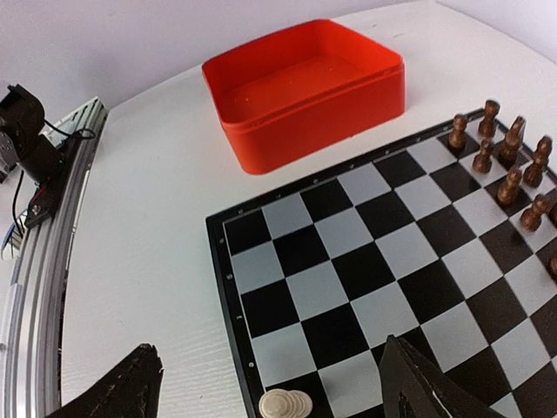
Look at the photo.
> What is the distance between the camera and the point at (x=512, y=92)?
approximately 25.2 centimeters
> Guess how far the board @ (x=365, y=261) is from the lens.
approximately 18.1 centimeters
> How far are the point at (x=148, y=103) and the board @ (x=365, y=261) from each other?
approximately 44.3 centimeters
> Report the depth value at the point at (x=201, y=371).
approximately 18.0 centimeters
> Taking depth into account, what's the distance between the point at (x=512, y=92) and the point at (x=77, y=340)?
approximately 52.9 centimeters
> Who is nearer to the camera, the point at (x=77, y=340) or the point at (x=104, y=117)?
the point at (x=77, y=340)
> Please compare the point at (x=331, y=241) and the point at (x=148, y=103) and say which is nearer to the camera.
the point at (x=331, y=241)
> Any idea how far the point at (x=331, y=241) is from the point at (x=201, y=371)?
approximately 12.6 centimeters
